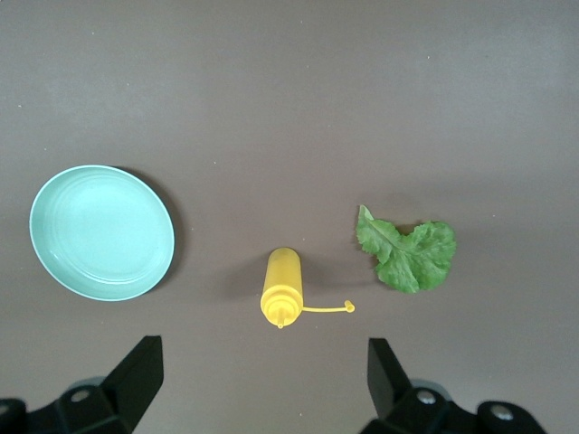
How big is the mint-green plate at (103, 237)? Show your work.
Real size: about 19.7 cm
Edges: (30, 233), (173, 233)
Size in pixels = 173 - 30 = 143 px
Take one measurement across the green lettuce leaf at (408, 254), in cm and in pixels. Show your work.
Real size: about 14.0 cm
Edges: (360, 244), (450, 263)
Size in pixels = sqrt((450 - 360)^2 + (263 - 244)^2) = 92 px
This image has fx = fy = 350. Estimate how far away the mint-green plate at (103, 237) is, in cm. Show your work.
Depth = focal length * real size / size in pixels = 350 * 19.7 / 143 = 48.2 cm
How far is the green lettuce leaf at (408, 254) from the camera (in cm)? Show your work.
Depth = focal length * real size / size in pixels = 350 * 14.0 / 92 = 53.3 cm
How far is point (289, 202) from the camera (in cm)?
50.1
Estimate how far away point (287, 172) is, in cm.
49.0
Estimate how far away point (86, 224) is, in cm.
49.9
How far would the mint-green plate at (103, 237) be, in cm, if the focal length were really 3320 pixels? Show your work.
Depth = focal length * real size / size in pixels = 3320 * 19.7 / 143 = 457.4 cm
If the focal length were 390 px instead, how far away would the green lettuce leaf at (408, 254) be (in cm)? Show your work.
Depth = focal length * real size / size in pixels = 390 * 14.0 / 92 = 59.3 cm
